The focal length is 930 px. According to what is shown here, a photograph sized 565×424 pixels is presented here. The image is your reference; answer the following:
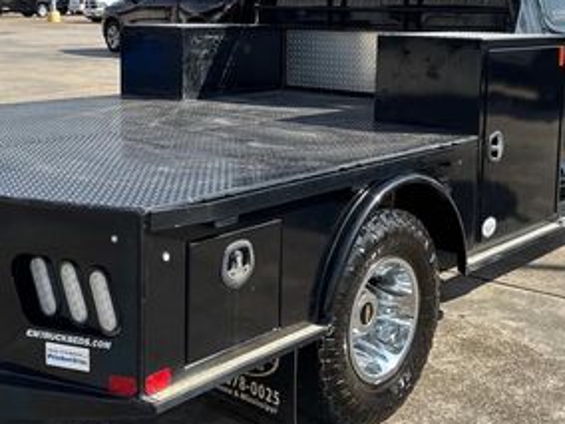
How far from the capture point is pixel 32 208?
252 cm

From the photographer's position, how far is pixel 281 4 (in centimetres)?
580

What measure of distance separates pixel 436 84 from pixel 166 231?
1843 millimetres

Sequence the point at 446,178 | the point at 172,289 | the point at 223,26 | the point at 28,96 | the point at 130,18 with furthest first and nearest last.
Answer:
the point at 130,18 > the point at 28,96 > the point at 223,26 > the point at 446,178 > the point at 172,289

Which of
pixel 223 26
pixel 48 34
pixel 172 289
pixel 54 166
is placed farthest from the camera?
pixel 48 34

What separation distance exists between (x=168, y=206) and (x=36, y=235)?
385mm

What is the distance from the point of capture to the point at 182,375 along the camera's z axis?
264cm

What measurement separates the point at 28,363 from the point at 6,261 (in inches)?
11.5

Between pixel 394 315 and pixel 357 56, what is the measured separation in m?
2.20

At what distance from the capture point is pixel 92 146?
140 inches

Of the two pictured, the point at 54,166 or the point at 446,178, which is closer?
the point at 54,166

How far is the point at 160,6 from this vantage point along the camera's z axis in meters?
19.5

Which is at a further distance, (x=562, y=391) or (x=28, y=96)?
(x=28, y=96)

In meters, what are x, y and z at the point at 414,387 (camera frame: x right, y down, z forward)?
(0.54, 0.71, 3.89)

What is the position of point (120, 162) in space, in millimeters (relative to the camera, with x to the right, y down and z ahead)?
(-558, -172, 3189)

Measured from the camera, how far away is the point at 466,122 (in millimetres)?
3855

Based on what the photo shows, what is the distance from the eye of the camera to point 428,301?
3.69 meters

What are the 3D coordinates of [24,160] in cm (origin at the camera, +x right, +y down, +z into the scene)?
(-88, -18, 318)

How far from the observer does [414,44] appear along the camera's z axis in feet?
13.1

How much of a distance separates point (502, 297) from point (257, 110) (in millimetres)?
1654

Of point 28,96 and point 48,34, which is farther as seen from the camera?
point 48,34

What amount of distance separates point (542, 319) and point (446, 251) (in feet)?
3.78

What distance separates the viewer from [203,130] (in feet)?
13.4
